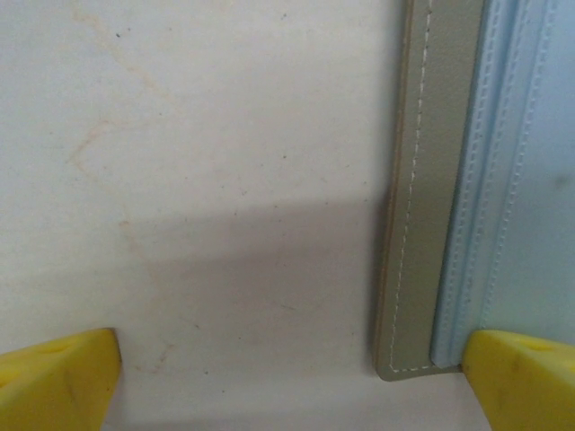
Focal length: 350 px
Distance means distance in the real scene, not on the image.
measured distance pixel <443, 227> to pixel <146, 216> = 2.7 inches
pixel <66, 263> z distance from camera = 3.4 inches
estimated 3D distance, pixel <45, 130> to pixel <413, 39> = 3.2 inches
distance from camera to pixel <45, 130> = 3.0 inches
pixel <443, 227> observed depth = 3.2 inches
